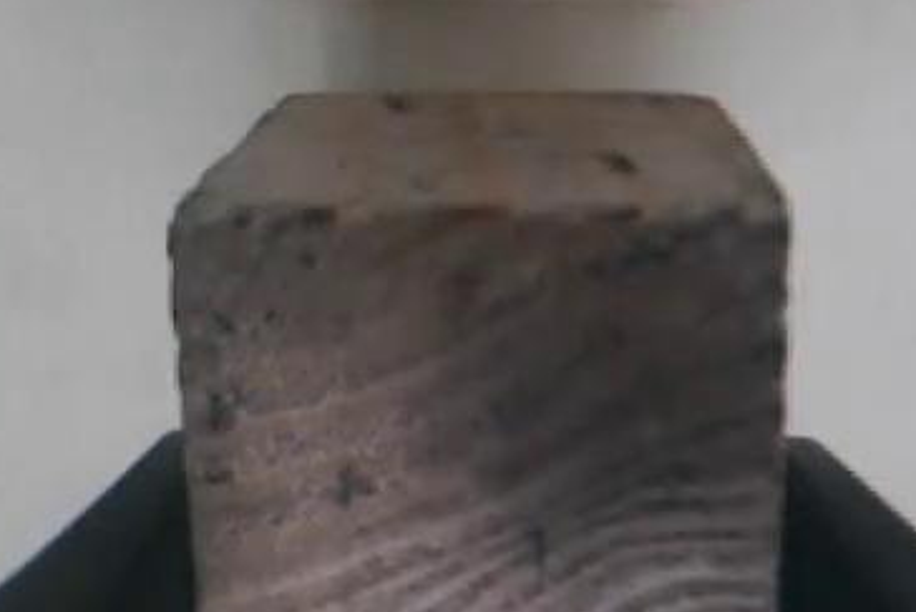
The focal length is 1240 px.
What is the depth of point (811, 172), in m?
0.175
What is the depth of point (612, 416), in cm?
9.0
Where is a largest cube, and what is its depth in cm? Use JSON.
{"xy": [479, 323], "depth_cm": 8.8}
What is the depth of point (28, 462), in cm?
16.5
